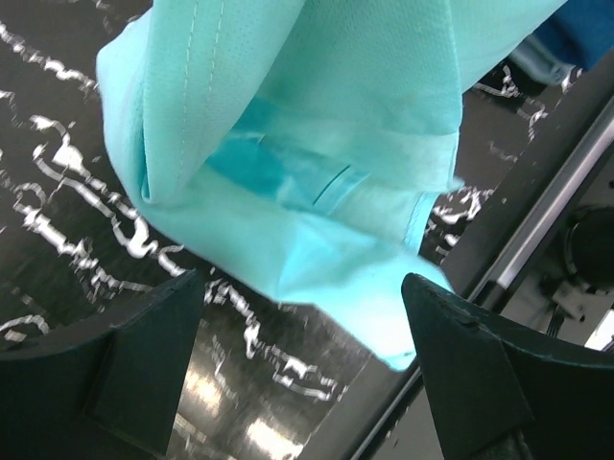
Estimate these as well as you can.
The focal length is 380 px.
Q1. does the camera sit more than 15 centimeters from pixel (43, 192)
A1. yes

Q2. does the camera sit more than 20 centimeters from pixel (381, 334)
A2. yes

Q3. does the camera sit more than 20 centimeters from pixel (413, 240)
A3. yes

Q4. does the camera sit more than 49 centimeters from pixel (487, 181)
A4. no

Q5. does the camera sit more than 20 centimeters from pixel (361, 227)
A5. yes

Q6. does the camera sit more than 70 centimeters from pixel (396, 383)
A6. no

